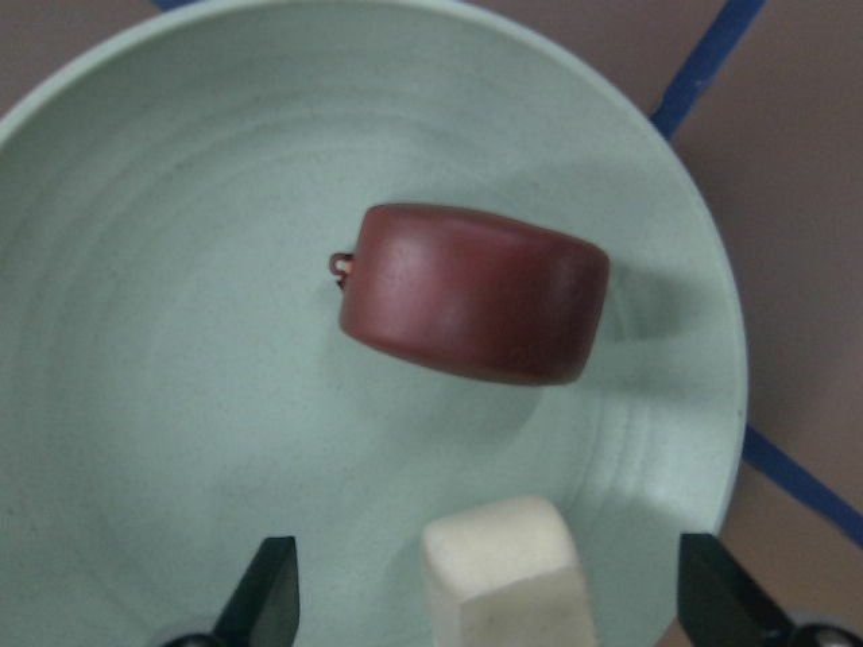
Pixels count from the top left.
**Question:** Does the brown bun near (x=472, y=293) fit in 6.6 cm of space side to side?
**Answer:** Yes

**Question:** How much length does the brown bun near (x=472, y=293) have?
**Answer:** 6.3 cm

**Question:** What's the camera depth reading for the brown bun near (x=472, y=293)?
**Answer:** 12.9 cm

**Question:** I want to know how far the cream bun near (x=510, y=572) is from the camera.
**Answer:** 13.9 cm

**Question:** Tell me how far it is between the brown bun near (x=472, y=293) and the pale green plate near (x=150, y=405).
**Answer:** 8.4 cm

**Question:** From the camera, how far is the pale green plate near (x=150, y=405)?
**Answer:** 15.1 cm

